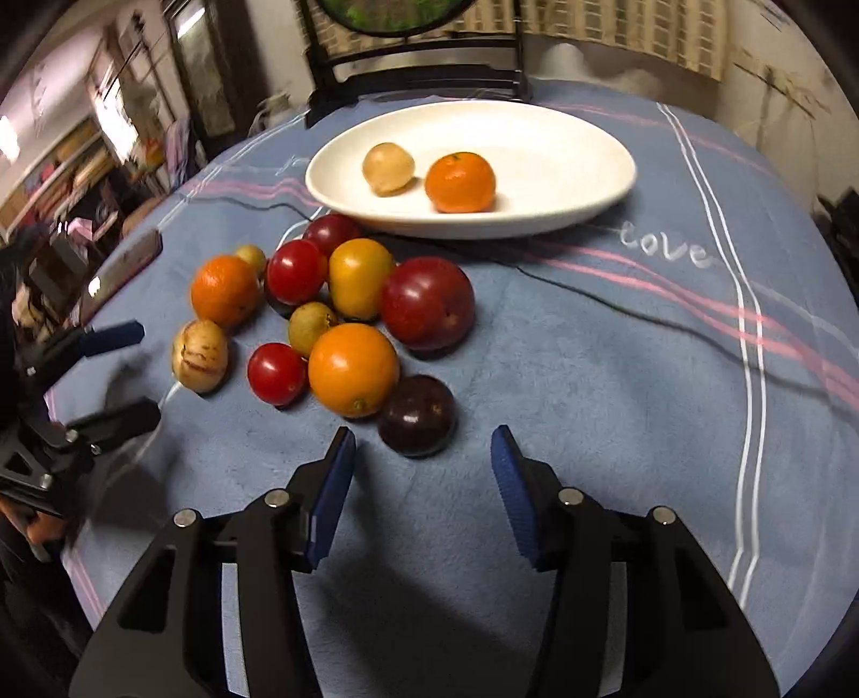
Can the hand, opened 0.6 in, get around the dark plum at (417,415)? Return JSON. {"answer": false}
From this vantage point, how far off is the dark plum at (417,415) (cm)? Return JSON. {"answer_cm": 11.2}
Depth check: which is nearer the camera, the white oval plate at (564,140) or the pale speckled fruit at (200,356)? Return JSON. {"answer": "pale speckled fruit"}
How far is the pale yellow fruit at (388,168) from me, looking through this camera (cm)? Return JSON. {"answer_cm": 20.3}
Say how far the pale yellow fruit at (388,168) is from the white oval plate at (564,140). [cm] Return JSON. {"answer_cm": 17.2}
